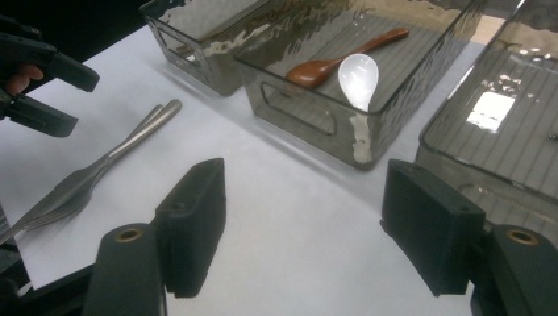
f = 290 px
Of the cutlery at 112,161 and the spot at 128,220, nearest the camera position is the spot at 128,220.
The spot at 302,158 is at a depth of 11.1 inches.
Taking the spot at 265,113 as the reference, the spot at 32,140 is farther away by 2.6 inches.
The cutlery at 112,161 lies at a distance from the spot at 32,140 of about 5.9 inches.
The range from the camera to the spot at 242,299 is 8.5 inches.
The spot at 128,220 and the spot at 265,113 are 6.8 inches apart.
